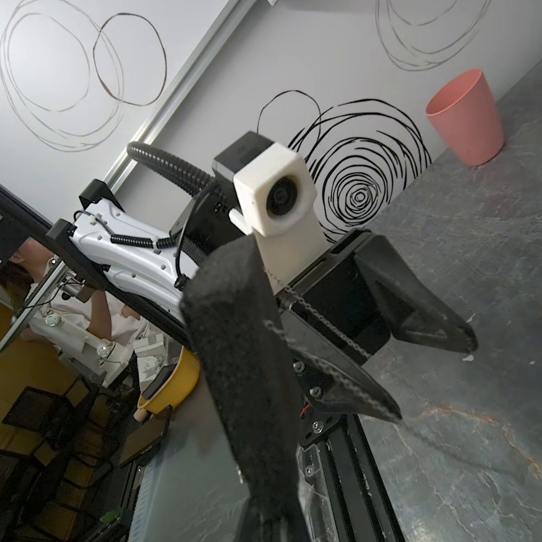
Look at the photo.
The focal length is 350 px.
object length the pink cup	0.120 metres
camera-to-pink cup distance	0.465 metres
